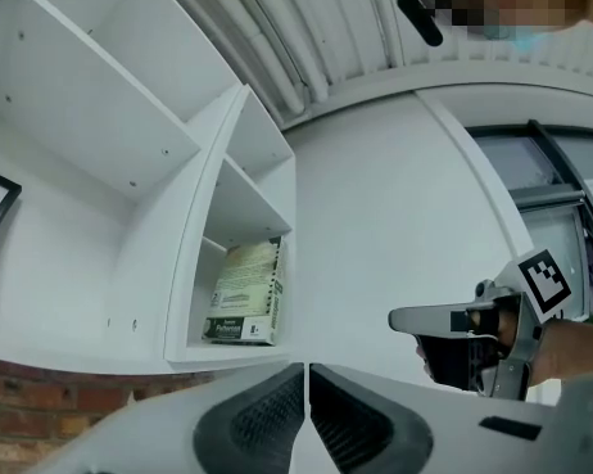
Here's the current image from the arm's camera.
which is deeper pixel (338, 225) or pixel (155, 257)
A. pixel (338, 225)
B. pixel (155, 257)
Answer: A
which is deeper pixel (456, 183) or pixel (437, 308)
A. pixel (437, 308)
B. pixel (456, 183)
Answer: B
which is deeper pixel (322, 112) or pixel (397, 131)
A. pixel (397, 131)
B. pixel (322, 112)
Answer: B
